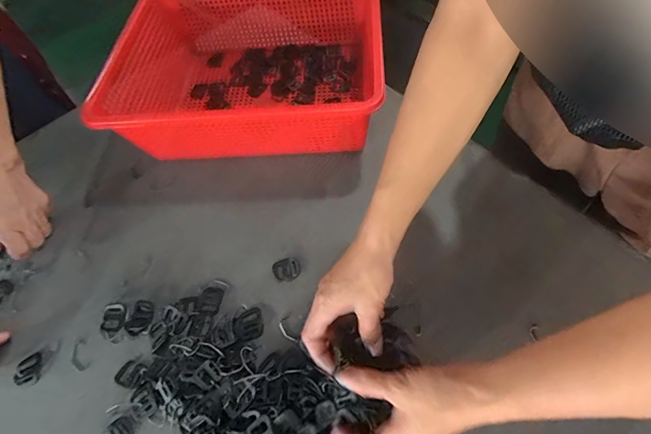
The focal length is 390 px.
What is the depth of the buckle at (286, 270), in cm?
48.0
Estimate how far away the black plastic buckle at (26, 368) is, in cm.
42.6
